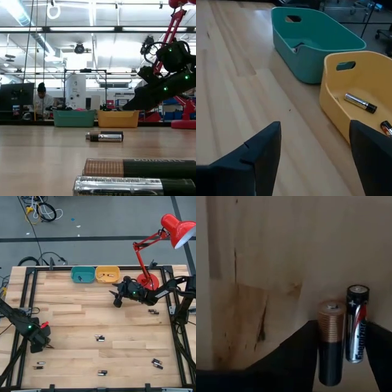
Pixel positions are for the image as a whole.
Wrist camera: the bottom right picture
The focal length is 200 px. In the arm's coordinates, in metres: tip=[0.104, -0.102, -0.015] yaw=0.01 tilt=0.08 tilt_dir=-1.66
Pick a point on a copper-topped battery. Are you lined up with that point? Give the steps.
Copper-topped battery: pixel (331, 343)
Spot straight below the gripper: (340, 328)
Error right in the picture ≈ -0.005 m
Error up in the picture ≈ 0.003 m
Picture right, in the arm's axes = (cos(yaw), sin(yaw)) = (cos(0.01), sin(0.01)) = (1.000, 0.010)
Picture up, in the arm's axes = (-sin(yaw), cos(yaw)) = (-0.010, 1.000)
Move = error right × picture right + error up × picture up = -0.005 × (1.000, 0.010) + 0.003 × (-0.010, 1.000) = (-0.005, 0.003) m
Goal = tip + move = (0.104, -0.102) + (-0.005, 0.003) = (0.099, -0.099) m
Distance to move = √((-0.005)² + 0.003²) = 0.006 m
Lined up (within 0.02 m)? 0.006 < 0.02, so yes
